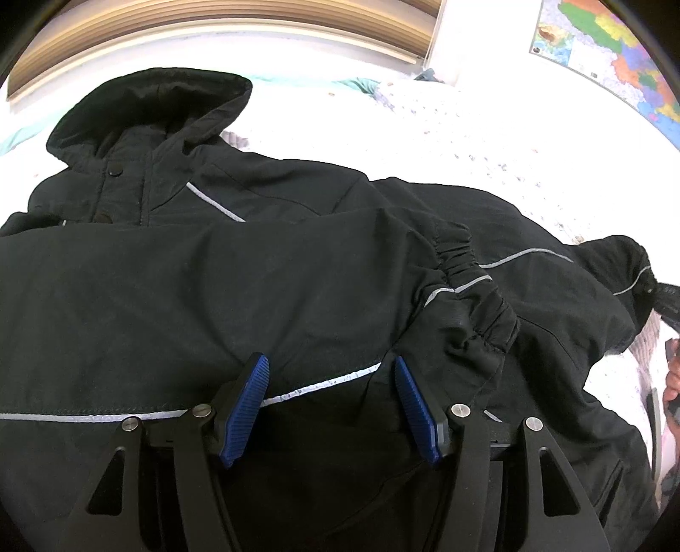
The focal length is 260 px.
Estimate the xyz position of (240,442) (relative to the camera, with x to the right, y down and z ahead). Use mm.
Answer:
(-30, 50, 69)

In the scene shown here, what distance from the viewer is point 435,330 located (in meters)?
0.12

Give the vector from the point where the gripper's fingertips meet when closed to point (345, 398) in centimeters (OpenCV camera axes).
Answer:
(0.5, 1.5, -2.0)

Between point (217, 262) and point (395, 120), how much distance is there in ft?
1.38

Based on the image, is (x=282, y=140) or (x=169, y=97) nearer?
(x=169, y=97)

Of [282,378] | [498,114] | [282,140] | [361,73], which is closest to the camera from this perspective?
[282,378]

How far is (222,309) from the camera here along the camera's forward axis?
0.12 metres

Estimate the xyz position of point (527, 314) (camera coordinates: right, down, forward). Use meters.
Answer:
(0.127, 0.018, 0.139)

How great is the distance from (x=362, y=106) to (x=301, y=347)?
479 mm

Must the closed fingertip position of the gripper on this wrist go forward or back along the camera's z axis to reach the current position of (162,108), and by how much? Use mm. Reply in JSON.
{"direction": "forward", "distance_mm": 59}

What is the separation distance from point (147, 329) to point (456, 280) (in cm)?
16.9

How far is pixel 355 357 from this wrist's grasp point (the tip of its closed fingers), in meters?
0.01

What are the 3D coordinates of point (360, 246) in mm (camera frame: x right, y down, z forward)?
(14, -23, 147)

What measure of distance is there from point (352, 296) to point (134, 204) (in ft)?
0.56

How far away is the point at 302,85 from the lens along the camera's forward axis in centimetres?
45.2

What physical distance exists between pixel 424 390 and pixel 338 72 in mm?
767

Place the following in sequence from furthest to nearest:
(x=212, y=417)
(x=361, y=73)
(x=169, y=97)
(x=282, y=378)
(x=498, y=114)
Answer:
(x=361, y=73) > (x=498, y=114) > (x=169, y=97) > (x=282, y=378) > (x=212, y=417)

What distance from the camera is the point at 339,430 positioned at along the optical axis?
99 mm

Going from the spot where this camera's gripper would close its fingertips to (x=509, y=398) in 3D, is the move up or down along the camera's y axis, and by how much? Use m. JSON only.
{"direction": "down", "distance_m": 0.032}

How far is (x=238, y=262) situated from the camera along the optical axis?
13.6 cm

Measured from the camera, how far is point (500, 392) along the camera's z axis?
0.12 m

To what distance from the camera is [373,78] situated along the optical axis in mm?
569

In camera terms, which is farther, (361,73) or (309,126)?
(361,73)

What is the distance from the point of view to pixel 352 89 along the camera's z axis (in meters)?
0.48

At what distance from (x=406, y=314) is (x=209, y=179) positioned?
16.8cm

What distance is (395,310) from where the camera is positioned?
5.21 inches
